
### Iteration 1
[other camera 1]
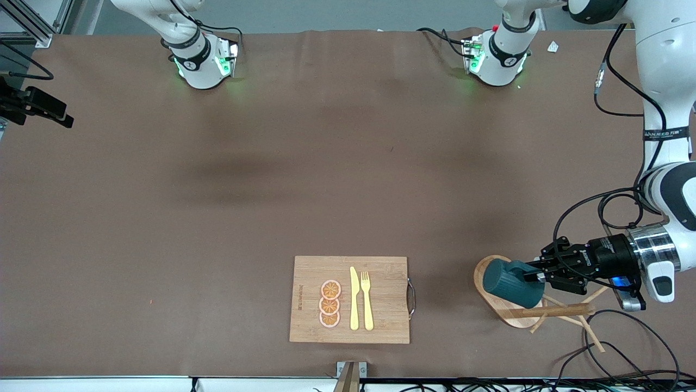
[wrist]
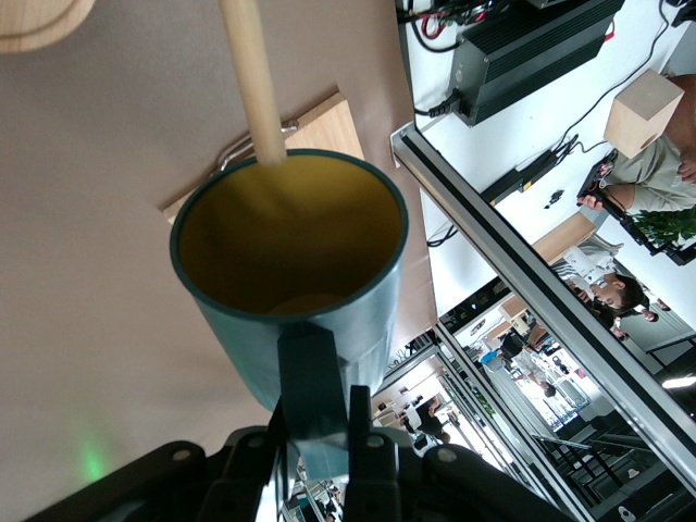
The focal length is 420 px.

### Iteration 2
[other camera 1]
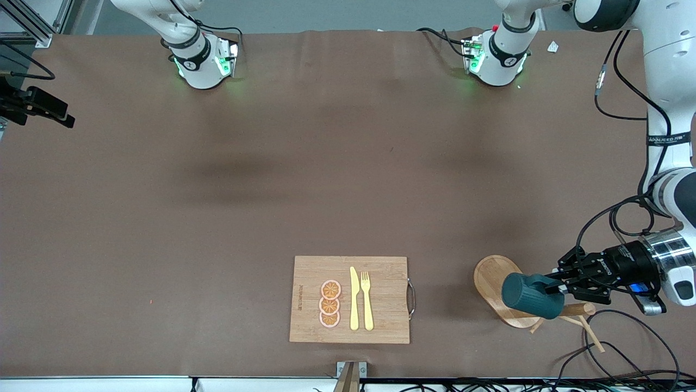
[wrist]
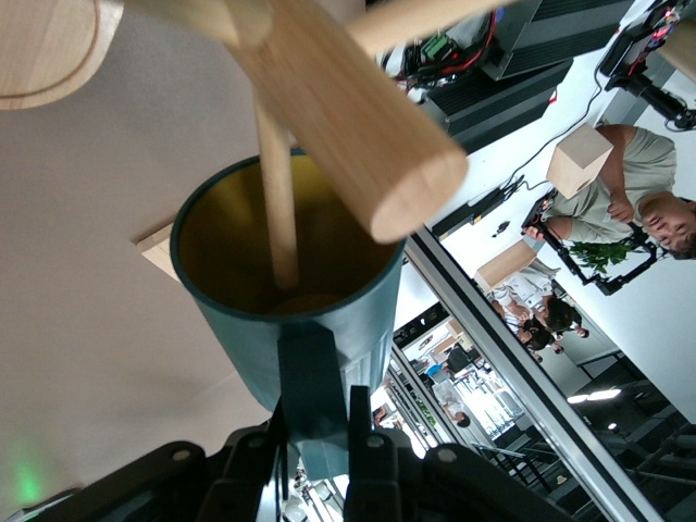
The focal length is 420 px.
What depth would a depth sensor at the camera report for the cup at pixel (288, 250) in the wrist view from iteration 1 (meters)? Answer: The camera is 0.19 m from the cup at pixel (288, 250) in the wrist view from iteration 1.
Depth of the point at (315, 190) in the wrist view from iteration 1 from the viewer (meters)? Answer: That's 0.17 m.
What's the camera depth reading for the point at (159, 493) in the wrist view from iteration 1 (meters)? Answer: It's roughly 0.10 m from the lens.
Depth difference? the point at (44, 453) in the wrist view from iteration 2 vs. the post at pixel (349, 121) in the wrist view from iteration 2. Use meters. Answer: 0.70 m behind.
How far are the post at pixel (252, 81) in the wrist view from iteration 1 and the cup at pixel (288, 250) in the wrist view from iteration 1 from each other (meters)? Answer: My estimate is 0.08 m.
